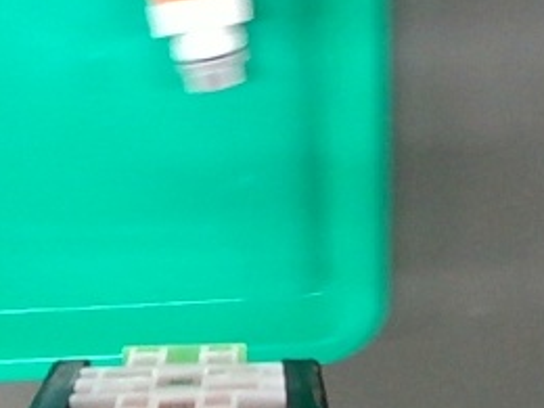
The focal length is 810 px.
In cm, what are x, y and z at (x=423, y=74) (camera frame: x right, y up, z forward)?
(7.2, 6.3, 38.8)

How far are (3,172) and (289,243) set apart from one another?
0.494ft

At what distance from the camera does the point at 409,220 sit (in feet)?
1.389

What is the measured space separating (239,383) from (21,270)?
0.312 m

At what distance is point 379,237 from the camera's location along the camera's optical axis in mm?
398

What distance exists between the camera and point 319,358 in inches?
16.74

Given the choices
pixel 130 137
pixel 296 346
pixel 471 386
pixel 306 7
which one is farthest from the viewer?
pixel 471 386

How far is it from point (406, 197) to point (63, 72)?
18.2 cm

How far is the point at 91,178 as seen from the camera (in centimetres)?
40.7

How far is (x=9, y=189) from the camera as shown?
0.408 m

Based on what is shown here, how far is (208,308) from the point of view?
43.8cm

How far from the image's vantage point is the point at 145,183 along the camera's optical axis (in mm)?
408

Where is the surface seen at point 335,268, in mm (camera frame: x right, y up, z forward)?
(32, -32, 419)

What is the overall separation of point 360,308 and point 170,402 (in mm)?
281

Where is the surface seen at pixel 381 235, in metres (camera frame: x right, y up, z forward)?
(0.053, -0.014, 0.399)

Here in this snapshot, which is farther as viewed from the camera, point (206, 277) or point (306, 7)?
point (206, 277)

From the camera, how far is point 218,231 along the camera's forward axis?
0.421 meters

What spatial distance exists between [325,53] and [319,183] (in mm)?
69

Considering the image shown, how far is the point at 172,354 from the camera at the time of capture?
0.156 m

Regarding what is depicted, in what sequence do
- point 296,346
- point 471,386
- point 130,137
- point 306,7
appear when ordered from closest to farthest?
point 306,7, point 130,137, point 296,346, point 471,386

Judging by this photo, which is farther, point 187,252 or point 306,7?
point 187,252

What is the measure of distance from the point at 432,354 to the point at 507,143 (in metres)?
0.129
